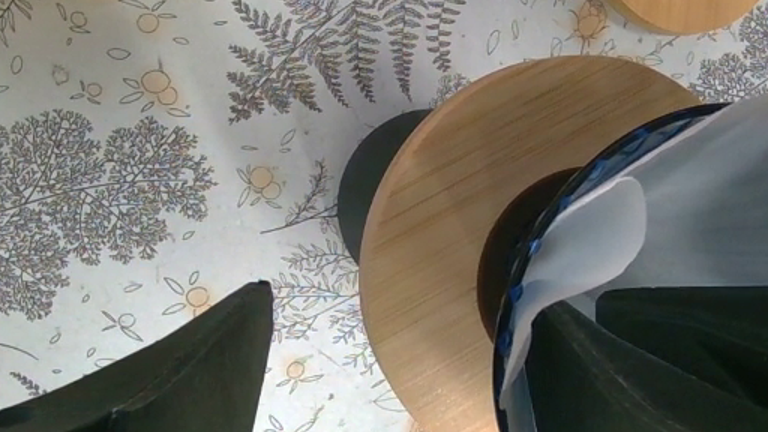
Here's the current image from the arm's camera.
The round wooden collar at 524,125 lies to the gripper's right.
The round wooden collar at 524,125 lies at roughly 167 mm from the camera.
